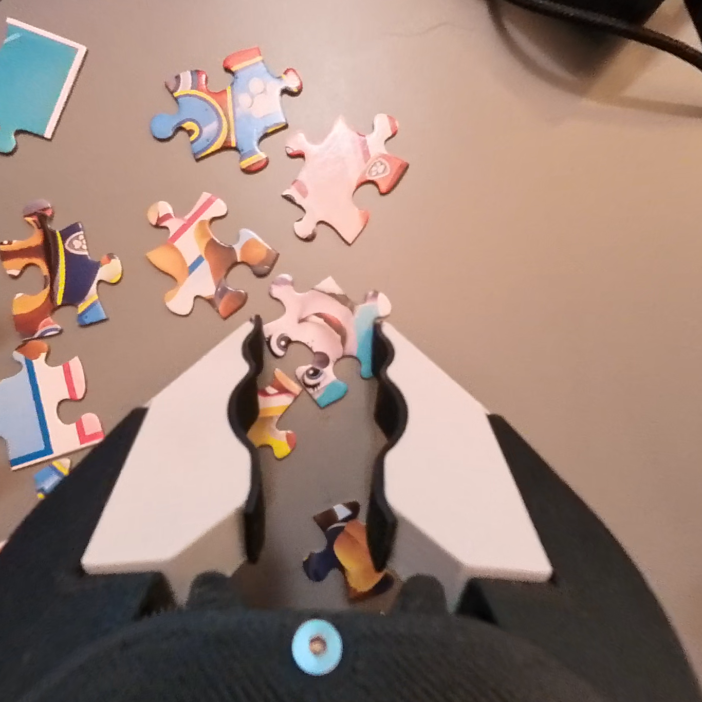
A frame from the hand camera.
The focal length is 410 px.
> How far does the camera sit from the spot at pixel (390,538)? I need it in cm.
~7.3 centimetres
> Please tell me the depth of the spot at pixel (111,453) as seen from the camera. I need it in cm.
~7.7 centimetres
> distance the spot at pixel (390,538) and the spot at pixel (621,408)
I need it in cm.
~13.0 centimetres
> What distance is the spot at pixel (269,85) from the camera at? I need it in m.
~0.161 metres
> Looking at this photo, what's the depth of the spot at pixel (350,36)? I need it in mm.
~165 millimetres
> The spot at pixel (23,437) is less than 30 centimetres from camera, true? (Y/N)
Y
